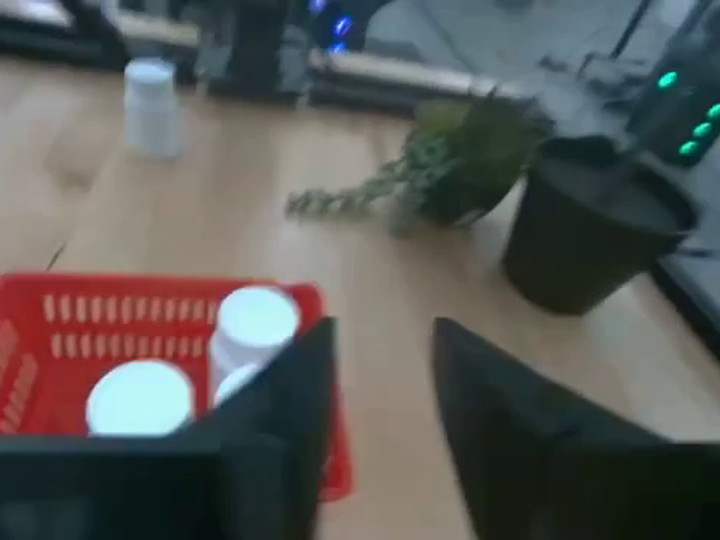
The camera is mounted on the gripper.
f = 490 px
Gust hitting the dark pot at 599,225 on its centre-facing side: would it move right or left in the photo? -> right
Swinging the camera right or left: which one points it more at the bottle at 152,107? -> left
